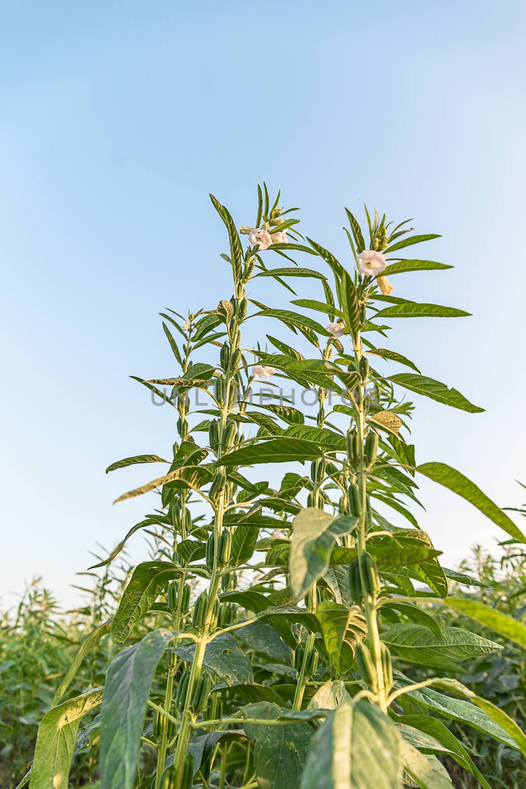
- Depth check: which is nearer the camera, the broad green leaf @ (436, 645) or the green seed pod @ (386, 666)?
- The green seed pod
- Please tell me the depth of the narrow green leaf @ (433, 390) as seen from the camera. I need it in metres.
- 0.411 metres
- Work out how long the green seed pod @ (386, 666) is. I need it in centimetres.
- 2.6 centimetres
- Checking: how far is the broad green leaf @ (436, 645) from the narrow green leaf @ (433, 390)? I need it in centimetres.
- 17.1 centimetres
